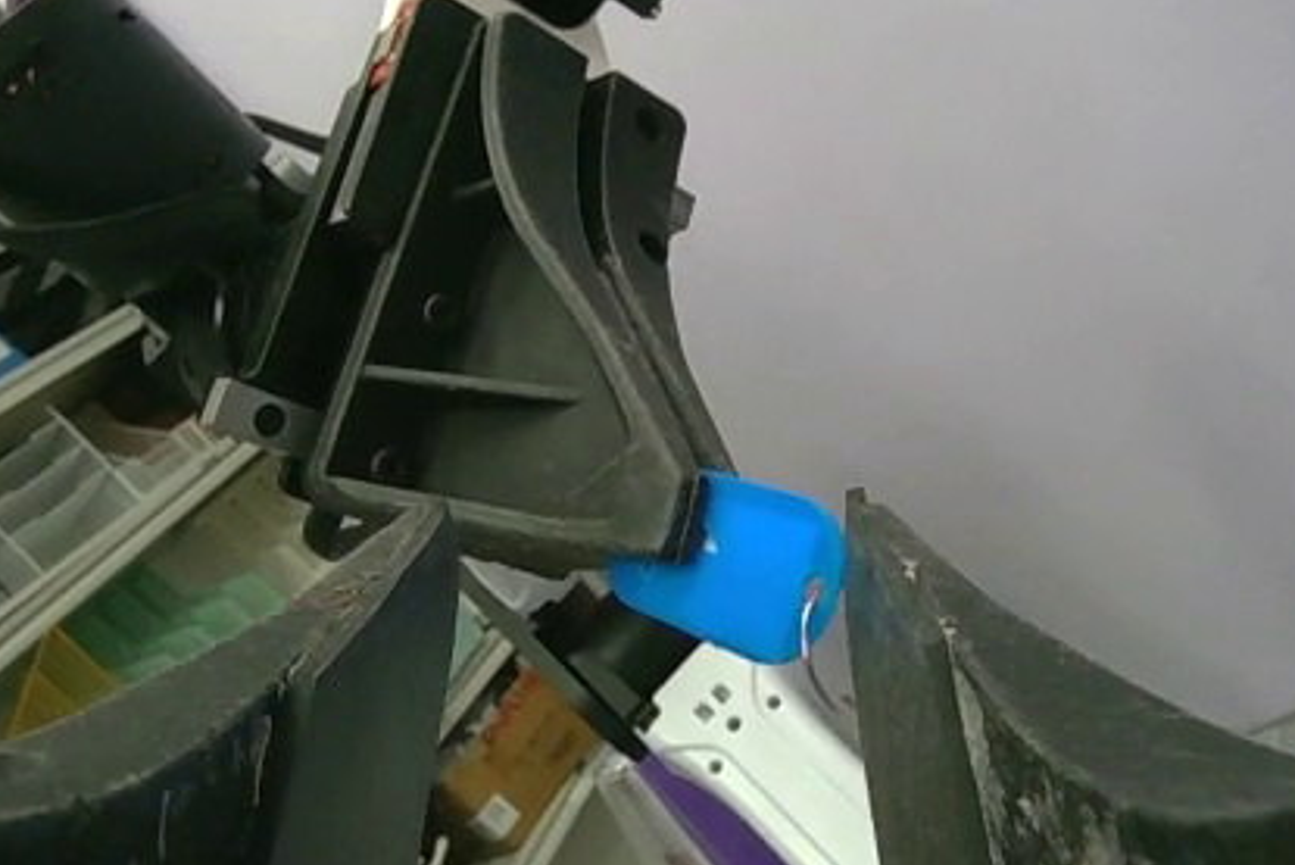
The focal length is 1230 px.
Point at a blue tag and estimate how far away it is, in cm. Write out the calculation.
Location: (756, 591)
Endpoints: (701, 639), (765, 486)
Apparent size = √((765 − 701)² + (639 − 486)²) = 166 px
Physical size ≈ 2.2 cm
Depth = focal length × physical size ÷ apparent size = 1230 × 2.2 ÷ 166 = 16.3 cm
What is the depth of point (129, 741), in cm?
8.0
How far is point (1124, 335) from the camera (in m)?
0.59
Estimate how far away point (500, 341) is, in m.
0.22
